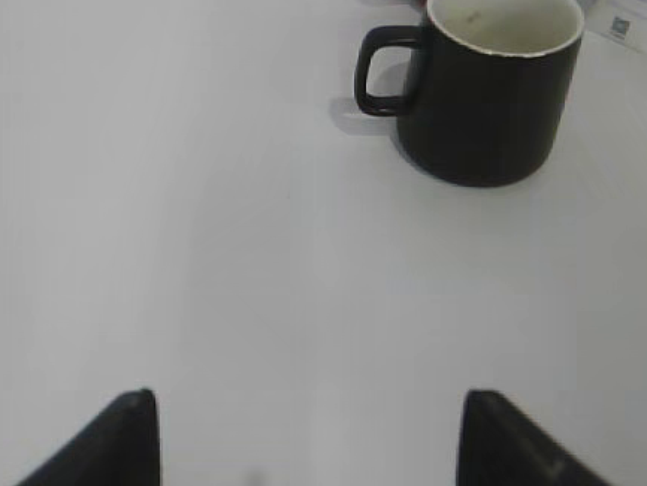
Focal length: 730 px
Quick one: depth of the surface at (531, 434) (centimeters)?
9.7
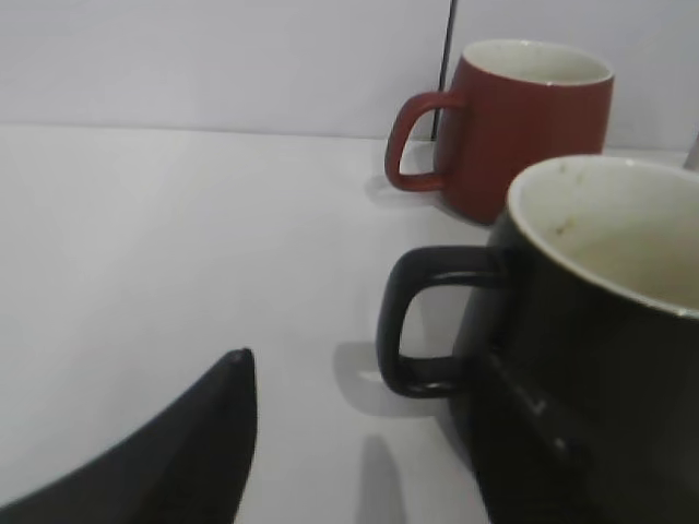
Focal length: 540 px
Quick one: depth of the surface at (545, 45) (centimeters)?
31.2
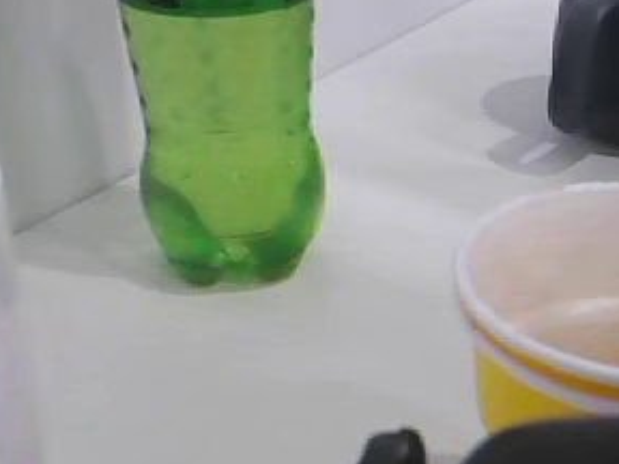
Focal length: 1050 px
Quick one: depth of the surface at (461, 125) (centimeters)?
46.9
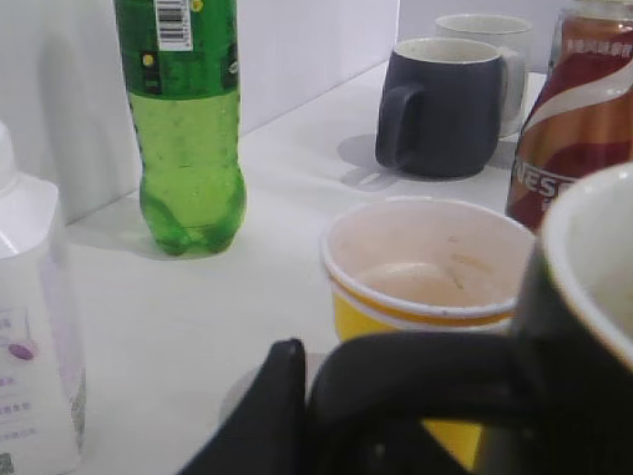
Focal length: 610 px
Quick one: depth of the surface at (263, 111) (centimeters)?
54.7
